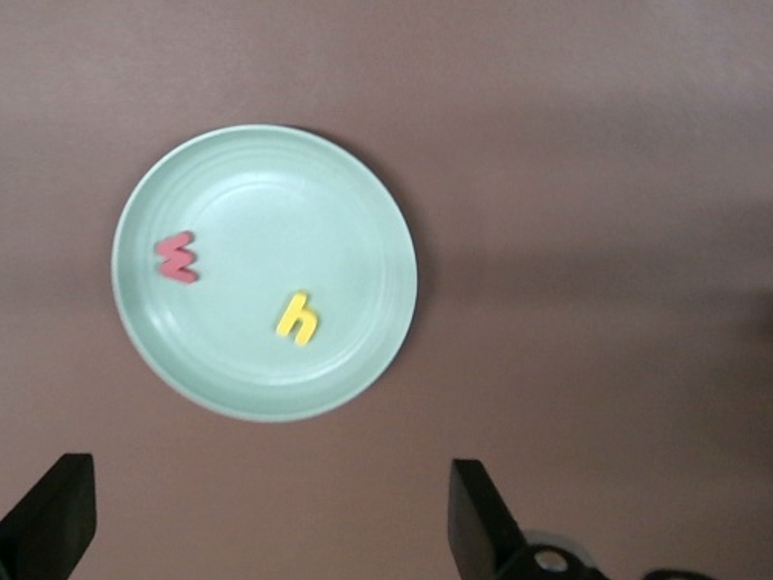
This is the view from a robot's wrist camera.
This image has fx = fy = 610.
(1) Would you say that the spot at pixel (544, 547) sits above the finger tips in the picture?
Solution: No.
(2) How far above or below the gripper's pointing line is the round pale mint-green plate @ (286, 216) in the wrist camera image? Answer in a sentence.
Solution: Measured in the wrist cam image, the round pale mint-green plate's vertical distance from the end effector's aim line is 2.8 inches up.
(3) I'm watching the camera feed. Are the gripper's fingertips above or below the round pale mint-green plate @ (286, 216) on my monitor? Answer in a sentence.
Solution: In the photo, the gripper's fingertips are below the round pale mint-green plate @ (286, 216).
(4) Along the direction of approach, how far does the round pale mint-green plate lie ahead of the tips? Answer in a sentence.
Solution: To be level with the round pale mint-green plate, the gripper must still advance 9.6 inches.
